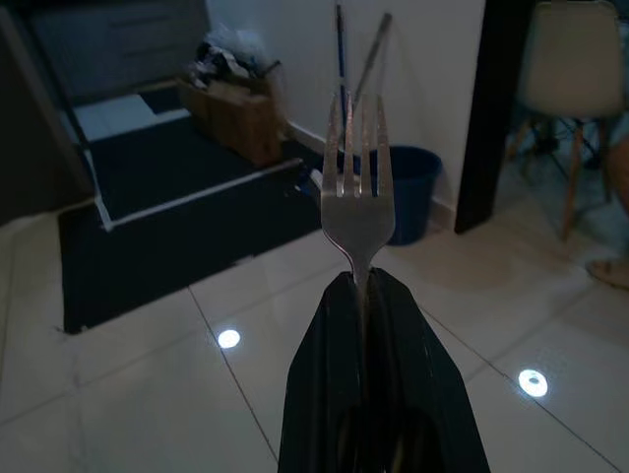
- Tell me the distance between the camera and point (208, 446).
A. 171 cm
B. 86 cm
- B. 86 cm
- Depth estimate for point (597, 345), please.
A. 95 cm
B. 54 cm
- A. 95 cm
- What distance separates point (212, 397) from the camera?
A. 10 cm
B. 44 cm
C. 21 cm
D. 95 cm
- D. 95 cm
- depth from camera for point (612, 175)
A. 145 cm
B. 73 cm
C. 103 cm
- C. 103 cm
